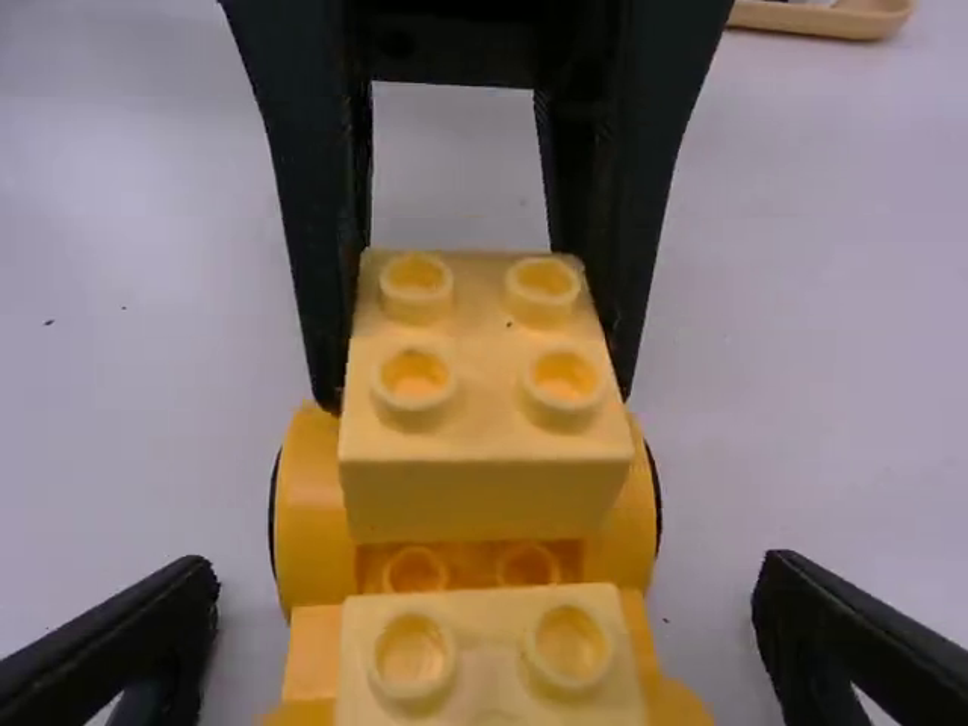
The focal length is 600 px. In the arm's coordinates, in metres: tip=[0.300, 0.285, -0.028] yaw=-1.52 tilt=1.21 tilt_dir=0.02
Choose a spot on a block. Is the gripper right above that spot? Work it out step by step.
Block: pixel (486, 424)
Spot straight below the gripper: (490, 587)
Error right in the picture ~ -0.004 m
Error up in the picture ~ 0.001 m
Picture right, in the arm's axes = (cos(yaw), sin(yaw)) = (cos(-1.52), sin(-1.52)) = (0.051, -0.999)
Picture up, in the arm's axes = (-sin(yaw), cos(yaw)) = (0.999, 0.051)
Move = error right * picture right + error up * picture up = -0.004 * (0.051, -0.999) + 0.001 * (0.999, 0.051) = (0.001, 0.004) m
New position = tip + move = (0.300, 0.285) + (0.001, 0.004) = (0.301, 0.289) m
Length of the move = sqrt(0.001**2 + 0.004**2) = 0.004 m
Lined up (within 0.02 m)? 0.004 < 0.02, so yes
